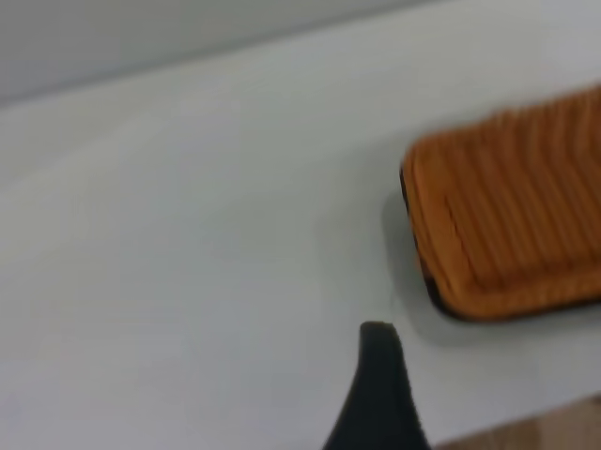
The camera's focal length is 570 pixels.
closer to viewer pixel x=533, y=232 vs pixel x=397, y=83 = pixel x=533, y=232
range pixel x=59, y=381 to pixel x=397, y=83 (meters) = 0.547
viewer distance to pixel x=127, y=286 (meters) = 0.663
estimated depth of pixel x=59, y=381 (meters) = 0.620
pixel x=175, y=176 depth (meters) = 0.722
